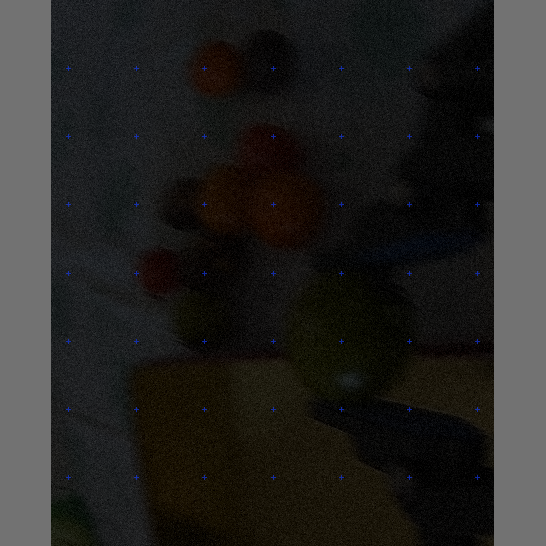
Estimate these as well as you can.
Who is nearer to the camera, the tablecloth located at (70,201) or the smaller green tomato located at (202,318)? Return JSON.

{"answer": "smaller green tomato"}

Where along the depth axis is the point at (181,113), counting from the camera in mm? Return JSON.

{"answer_mm": 275}

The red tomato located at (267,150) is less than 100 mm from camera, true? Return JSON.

{"answer": false}

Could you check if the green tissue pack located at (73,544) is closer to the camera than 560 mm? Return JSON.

{"answer": true}

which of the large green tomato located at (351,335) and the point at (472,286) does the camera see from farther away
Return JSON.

{"answer": "point at (472,286)"}

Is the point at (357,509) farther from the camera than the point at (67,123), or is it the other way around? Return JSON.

{"answer": "point at (67,123)"}

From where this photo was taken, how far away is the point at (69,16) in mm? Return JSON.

{"answer_mm": 396}

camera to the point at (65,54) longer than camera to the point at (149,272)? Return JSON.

{"answer": true}

